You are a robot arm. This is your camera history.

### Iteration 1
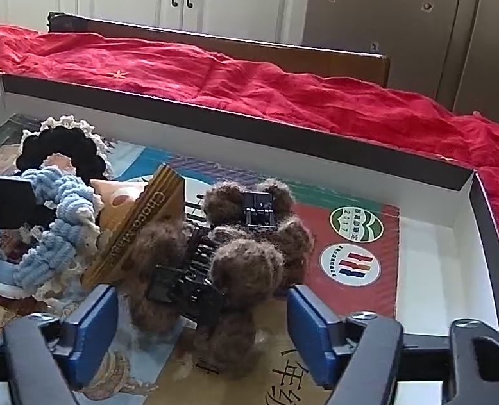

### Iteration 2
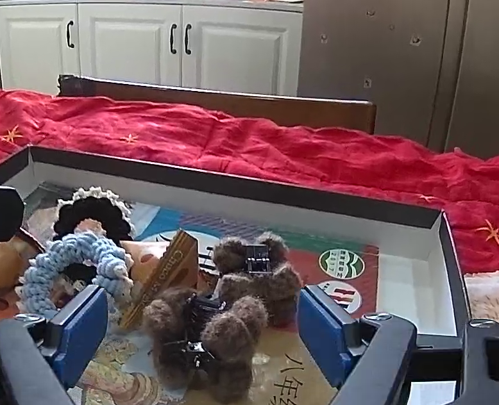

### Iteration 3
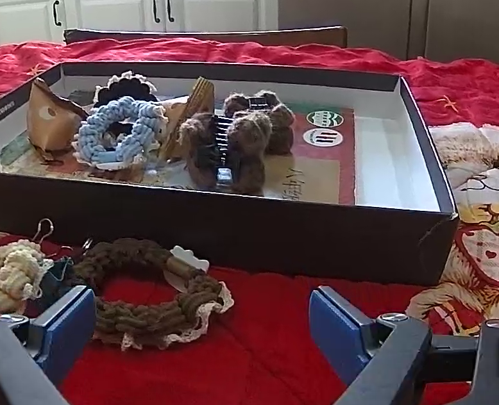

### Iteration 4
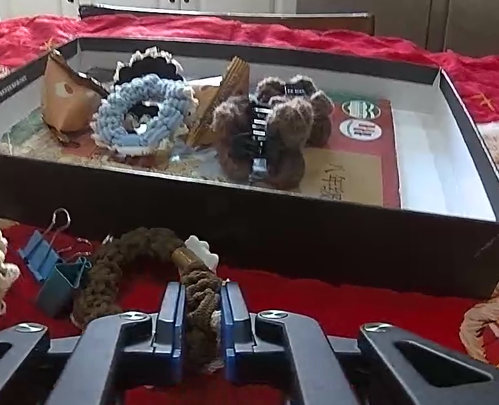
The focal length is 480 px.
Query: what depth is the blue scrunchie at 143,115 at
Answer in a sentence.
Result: From the viewpoint of this photo, the blue scrunchie at 143,115 is 0.293 m away.
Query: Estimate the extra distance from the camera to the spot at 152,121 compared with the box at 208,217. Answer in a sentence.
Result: The extra depth of the spot at 152,121 over the box at 208,217 is 0.068 m.
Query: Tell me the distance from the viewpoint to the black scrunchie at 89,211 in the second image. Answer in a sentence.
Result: The photo places the black scrunchie at 89,211 in the second image at a depth of 0.281 m.
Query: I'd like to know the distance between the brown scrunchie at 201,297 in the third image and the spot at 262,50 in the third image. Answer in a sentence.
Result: The Euclidean distance from the brown scrunchie at 201,297 in the third image to the spot at 262,50 in the third image measures 0.429 m.
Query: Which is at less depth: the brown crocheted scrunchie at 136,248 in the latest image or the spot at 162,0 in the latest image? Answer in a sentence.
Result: Out of the brown crocheted scrunchie at 136,248 in the latest image and the spot at 162,0 in the latest image, closest to the camera is the brown crocheted scrunchie at 136,248 in the latest image.
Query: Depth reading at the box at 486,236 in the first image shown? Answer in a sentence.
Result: By my estimate, the box at 486,236 in the first image shown is 0.213 m from the camera.
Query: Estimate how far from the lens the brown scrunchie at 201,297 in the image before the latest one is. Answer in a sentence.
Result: The distance between the lens and the brown scrunchie at 201,297 in the image before the latest one is 0.193 m.
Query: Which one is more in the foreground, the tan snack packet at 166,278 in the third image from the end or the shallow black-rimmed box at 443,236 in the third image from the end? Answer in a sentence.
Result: Comparing how far the tan snack packet at 166,278 in the third image from the end and the shallow black-rimmed box at 443,236 in the third image from the end are from the camera, the nearer is the tan snack packet.
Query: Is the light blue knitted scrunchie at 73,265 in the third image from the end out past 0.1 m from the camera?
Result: yes
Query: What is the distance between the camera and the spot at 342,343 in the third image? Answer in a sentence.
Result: The distance between the lens and the spot at 342,343 in the third image is 0.109 m.
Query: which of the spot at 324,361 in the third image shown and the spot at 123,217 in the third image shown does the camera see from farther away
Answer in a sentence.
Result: Of the two, the spot at 324,361 in the third image shown and the spot at 123,217 in the third image shown, the farther is the spot at 123,217 in the third image shown.
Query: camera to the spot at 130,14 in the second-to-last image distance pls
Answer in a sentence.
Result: The camera sees the spot at 130,14 in the second-to-last image at a depth of 1.748 m.
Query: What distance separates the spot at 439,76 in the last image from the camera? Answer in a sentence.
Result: By my estimate, the spot at 439,76 in the last image is 0.349 m from the camera.
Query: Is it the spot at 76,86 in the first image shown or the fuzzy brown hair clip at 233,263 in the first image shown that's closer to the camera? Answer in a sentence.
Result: Of the spot at 76,86 in the first image shown and the fuzzy brown hair clip at 233,263 in the first image shown, the lower depth value goes to the fuzzy brown hair clip at 233,263 in the first image shown.
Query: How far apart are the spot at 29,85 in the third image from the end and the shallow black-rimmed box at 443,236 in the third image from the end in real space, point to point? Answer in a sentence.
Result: The Euclidean distance from the spot at 29,85 in the third image from the end to the shallow black-rimmed box at 443,236 in the third image from the end measures 2.034 m.
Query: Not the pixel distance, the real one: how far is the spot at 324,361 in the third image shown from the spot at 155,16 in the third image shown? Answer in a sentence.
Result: The straight-line distance between the spot at 324,361 in the third image shown and the spot at 155,16 in the third image shown is 1.790 m.
